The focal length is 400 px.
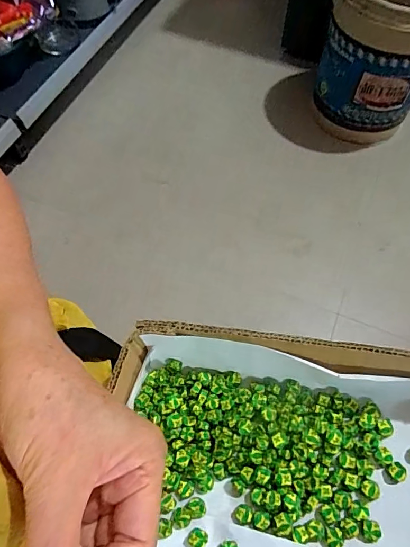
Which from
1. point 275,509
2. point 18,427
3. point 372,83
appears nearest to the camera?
point 18,427

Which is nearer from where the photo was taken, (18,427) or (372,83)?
(18,427)

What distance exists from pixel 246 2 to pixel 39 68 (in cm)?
68.3

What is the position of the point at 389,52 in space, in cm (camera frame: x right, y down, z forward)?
(36.8, -43.9, 81.2)

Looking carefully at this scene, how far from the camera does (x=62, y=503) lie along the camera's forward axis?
0.153m

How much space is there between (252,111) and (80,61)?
1.439 ft

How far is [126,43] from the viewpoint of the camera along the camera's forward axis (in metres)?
1.115

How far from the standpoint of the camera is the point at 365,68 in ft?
2.780

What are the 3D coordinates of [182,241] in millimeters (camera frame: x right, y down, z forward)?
(-49, -69, 895)

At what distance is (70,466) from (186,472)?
0.163 meters

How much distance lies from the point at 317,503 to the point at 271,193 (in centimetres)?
73.9

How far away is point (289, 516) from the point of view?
10.61 inches

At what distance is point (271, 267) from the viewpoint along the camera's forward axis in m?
0.880

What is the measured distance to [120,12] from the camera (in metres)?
1.031

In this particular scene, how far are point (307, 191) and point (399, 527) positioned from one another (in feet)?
2.483

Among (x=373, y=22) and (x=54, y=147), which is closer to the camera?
(x=373, y=22)

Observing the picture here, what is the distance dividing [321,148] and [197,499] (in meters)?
0.972

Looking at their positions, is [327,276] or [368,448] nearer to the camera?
[368,448]

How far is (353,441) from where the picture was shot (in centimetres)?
29.4

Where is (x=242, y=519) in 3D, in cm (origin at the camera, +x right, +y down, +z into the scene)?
(2.6, 17.4, 27.9)

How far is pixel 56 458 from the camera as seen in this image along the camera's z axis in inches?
6.27

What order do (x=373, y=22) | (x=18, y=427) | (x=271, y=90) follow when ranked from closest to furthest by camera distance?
1. (x=18, y=427)
2. (x=373, y=22)
3. (x=271, y=90)

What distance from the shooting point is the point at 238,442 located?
0.304 metres
